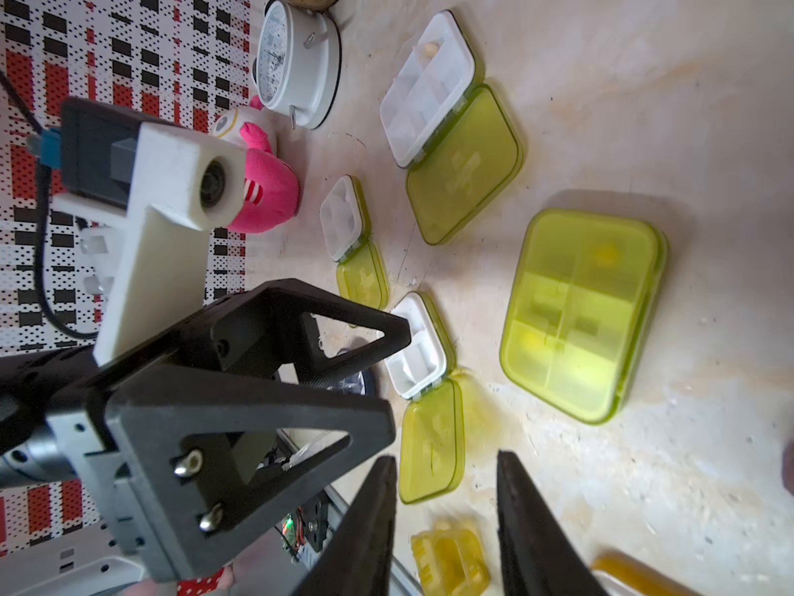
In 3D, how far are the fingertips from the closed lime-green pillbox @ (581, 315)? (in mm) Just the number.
109
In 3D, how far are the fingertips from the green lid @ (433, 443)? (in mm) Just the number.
149
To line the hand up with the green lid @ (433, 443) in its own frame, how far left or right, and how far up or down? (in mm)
left: 6 and down: 106
